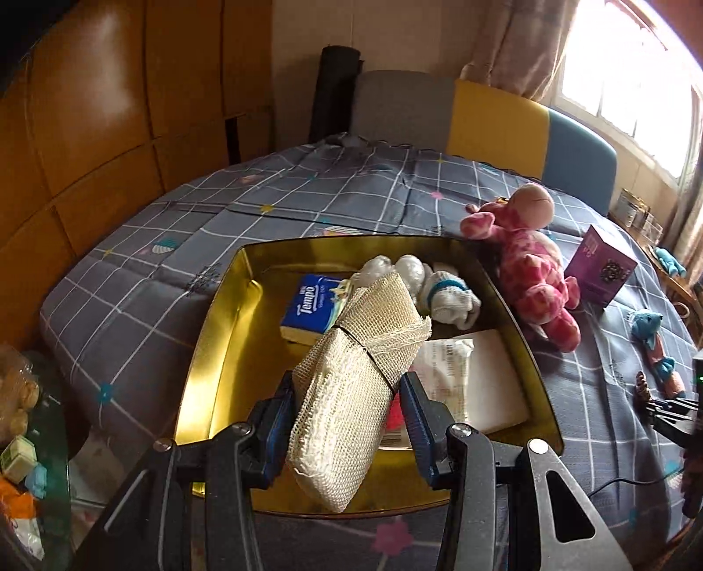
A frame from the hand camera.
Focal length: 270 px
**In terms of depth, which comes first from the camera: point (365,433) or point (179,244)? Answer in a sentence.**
From the camera's viewpoint, the closer of point (365,433) and point (179,244) is point (365,433).

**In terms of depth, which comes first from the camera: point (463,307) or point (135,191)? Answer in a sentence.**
From the camera's viewpoint, the closer of point (463,307) and point (135,191) is point (463,307).

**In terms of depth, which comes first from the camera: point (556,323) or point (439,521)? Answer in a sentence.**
From the camera's viewpoint, the closer of point (556,323) and point (439,521) is point (439,521).

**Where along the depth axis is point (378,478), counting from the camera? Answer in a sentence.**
Looking through the camera, point (378,478) is about 174 mm away.

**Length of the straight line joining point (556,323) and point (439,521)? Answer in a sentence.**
Point (556,323) and point (439,521) sit about 238 mm from each other.

